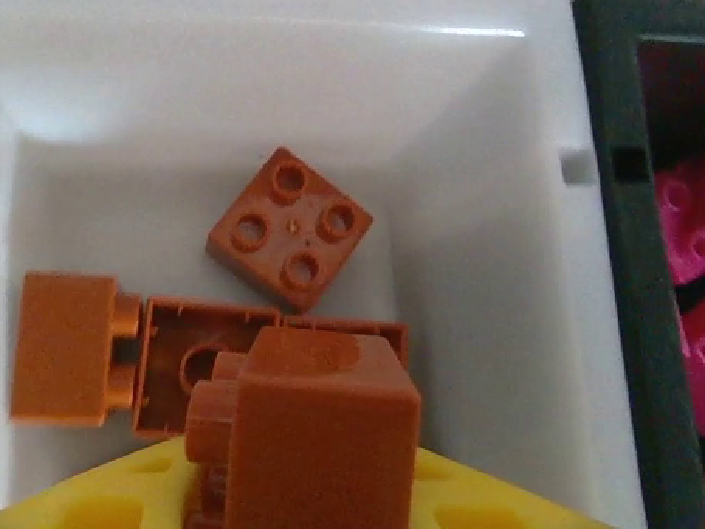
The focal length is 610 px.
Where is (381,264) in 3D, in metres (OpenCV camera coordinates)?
(0.008, 0.000, 0.180)

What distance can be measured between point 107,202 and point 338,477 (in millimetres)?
125

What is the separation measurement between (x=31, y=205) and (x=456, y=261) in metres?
0.109

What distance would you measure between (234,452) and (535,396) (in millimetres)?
73

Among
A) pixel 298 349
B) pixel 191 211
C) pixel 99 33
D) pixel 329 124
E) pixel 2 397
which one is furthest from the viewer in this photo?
pixel 191 211

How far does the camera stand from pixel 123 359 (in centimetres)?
13.6

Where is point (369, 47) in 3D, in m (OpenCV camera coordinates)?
(0.003, -0.040, 0.112)

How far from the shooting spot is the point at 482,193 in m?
0.133

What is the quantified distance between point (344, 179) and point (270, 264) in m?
0.041

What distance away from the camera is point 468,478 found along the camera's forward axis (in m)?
0.081

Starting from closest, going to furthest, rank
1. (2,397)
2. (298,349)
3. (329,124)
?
(298,349) → (2,397) → (329,124)

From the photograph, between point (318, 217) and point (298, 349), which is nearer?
point (298, 349)

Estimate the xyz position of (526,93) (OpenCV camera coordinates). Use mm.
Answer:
(32, -32, 117)

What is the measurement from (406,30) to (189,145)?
67mm

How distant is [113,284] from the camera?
12.9 cm

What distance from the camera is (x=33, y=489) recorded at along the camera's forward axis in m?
0.145

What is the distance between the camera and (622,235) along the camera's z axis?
11.2cm

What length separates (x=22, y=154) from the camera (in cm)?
14.0

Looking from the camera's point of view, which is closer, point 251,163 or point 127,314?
point 127,314

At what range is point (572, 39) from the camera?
11.6cm

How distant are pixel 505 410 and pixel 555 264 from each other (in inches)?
1.33

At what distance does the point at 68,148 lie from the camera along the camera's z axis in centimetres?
14.8

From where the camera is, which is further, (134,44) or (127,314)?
(127,314)
